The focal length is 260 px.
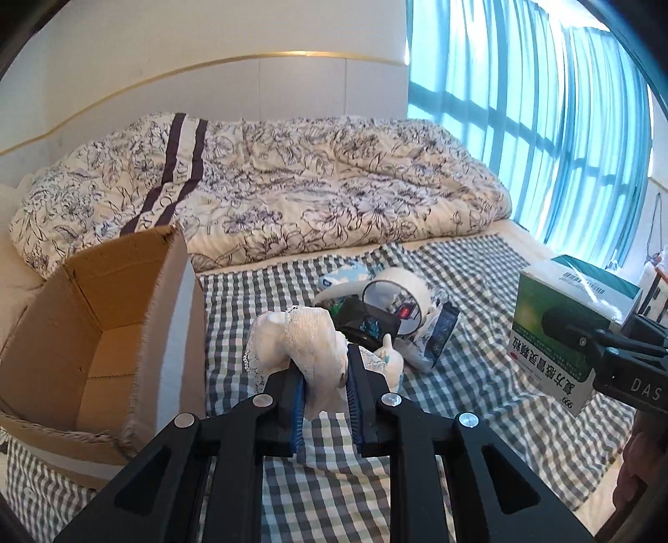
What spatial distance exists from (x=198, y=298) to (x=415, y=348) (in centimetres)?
27.0

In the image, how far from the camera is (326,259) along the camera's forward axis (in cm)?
46.6

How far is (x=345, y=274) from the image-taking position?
409 millimetres

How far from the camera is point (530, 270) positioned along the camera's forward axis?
13.9 centimetres

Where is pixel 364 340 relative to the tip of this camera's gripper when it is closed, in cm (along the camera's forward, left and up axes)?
(14.4, -4.4, -2.4)

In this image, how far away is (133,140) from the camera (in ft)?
1.770

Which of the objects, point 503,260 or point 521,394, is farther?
point 503,260

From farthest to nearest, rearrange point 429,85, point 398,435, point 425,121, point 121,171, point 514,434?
1. point 429,85
2. point 425,121
3. point 121,171
4. point 514,434
5. point 398,435

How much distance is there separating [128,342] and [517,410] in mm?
541

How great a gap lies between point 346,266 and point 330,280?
0.046 m

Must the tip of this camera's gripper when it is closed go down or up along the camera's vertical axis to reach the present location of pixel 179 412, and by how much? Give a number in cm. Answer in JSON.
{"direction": "down", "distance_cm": 5.7}

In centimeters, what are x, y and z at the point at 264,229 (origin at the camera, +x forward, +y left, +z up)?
(46.7, 11.2, 10.6)

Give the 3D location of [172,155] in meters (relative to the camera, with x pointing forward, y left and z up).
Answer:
(0.604, 0.456, 0.396)

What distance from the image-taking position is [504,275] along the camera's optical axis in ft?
1.393

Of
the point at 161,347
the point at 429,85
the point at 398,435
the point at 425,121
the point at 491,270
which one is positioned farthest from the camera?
the point at 429,85

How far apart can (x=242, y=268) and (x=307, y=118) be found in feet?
2.139

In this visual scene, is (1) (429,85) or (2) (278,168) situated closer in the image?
(2) (278,168)

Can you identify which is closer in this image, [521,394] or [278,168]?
[521,394]

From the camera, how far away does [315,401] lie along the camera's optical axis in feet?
0.330

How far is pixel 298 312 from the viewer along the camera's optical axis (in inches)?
3.94

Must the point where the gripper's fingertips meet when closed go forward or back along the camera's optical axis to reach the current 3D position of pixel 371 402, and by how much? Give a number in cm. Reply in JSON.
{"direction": "back", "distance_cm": 5.2}

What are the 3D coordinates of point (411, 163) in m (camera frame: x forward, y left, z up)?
(0.625, -0.241, 0.339)

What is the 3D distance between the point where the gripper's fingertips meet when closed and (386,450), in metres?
0.070

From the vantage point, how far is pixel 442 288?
16.00 inches

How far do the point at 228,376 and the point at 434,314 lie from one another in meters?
0.249

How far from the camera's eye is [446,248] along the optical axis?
1.623 ft

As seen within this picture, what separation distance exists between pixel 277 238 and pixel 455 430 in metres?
0.448
